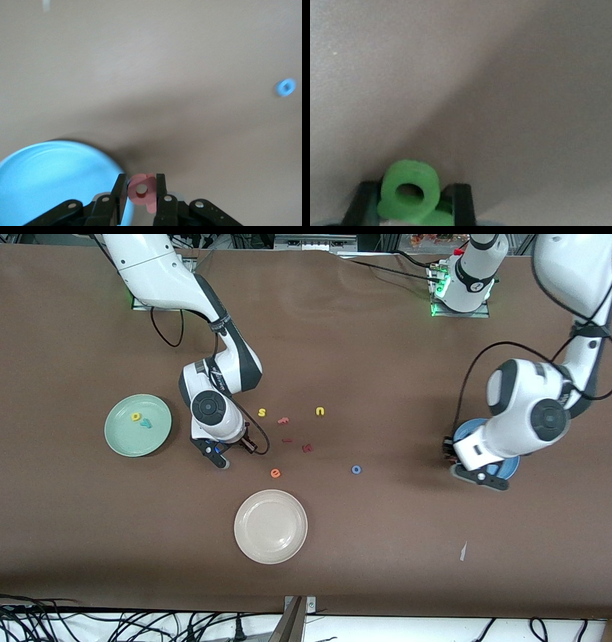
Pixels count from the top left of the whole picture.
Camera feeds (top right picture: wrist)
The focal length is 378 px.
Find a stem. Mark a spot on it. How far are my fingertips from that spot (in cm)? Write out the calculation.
Where the fingertips would meet: at (417, 205), depth ≈ 16.4 cm
Stem: at (396, 184), depth ≈ 14.9 cm
Ahead = object depth - fingertip depth = 14.9 - 16.4 = -1.5 cm
Right of the fingertips ≈ -0.7 cm
Down from the fingertips ≈ -1.4 cm
Straight-line distance = sqrt(ahead^2 + right^2 + down^2) = sqrt((-1.5)^2 + (-0.7)^2 + (-1.4)^2) = 2.2 cm
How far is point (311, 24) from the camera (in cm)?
14.1
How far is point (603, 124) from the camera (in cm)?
15.8
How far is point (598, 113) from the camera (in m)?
0.16
